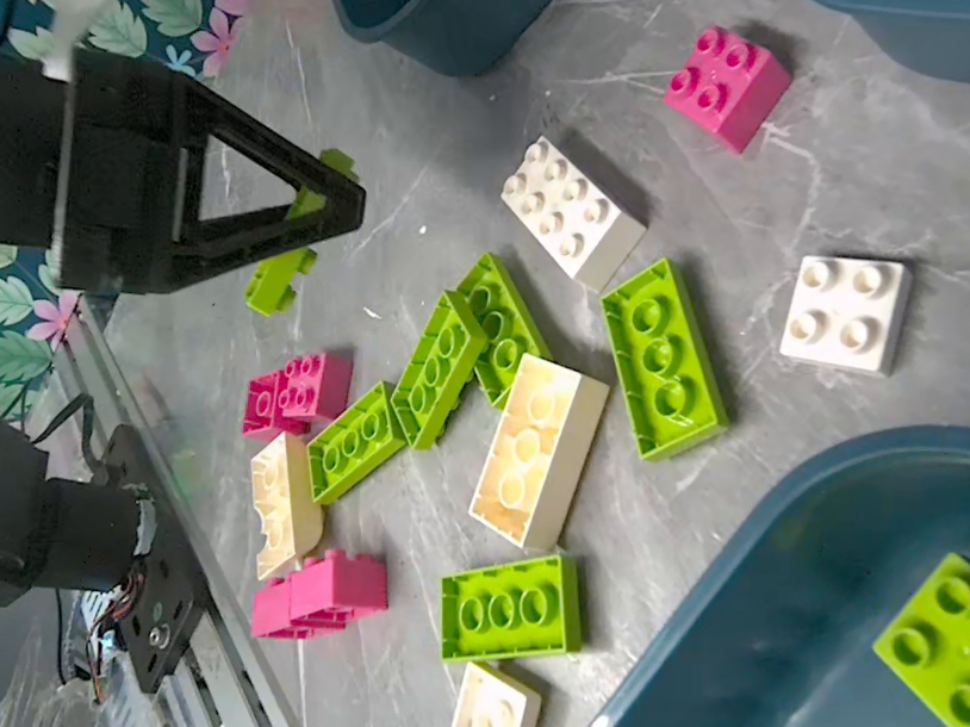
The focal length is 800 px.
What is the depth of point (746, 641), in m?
0.210
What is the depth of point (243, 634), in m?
0.442
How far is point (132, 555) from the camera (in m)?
0.526
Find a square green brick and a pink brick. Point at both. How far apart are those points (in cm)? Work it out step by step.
Square green brick: at (963, 642), depth ≈ 19.0 cm
Pink brick: at (733, 82), depth ≈ 28.7 cm
Offset in the image plane ≈ 15.4 cm
Depth offset = 28.7 − 19.0 = 9.7 cm
Distance = √(offset in the image plane² + depth offset²) = √(15.4² + 9.7²) = 18.2 cm
